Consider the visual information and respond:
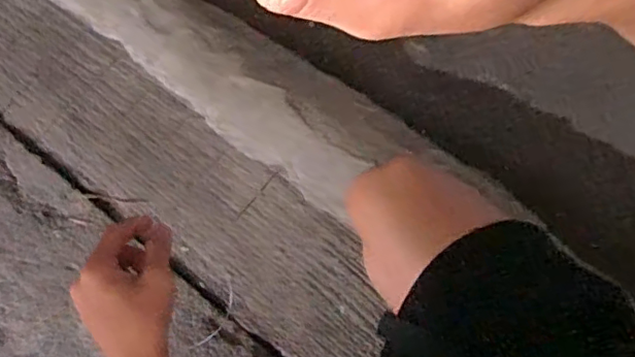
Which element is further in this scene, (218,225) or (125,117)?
(125,117)

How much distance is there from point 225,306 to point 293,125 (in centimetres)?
29.1

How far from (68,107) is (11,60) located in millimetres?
161

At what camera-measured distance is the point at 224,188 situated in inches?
35.78

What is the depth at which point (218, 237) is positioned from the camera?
86.8 cm

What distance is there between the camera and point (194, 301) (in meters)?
0.818

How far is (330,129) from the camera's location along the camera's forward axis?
3.038 feet

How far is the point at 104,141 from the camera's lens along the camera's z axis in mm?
942

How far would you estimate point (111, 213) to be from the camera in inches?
34.63

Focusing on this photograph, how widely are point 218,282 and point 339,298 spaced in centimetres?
18.0

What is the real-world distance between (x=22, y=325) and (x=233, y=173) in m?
0.405

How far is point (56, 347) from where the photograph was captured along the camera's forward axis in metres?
0.765

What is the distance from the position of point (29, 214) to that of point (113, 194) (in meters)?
0.141

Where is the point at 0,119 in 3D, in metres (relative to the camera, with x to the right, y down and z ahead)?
(-0.557, -0.108, 0.942)

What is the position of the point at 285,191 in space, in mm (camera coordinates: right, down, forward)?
(-56, 23, 915)

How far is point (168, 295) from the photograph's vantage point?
408mm

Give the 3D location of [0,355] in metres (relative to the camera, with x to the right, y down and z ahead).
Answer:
(-0.461, 0.256, 0.741)

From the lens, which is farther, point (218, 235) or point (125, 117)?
point (125, 117)

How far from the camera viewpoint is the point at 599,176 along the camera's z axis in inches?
37.33

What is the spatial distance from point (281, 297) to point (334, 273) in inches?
3.35
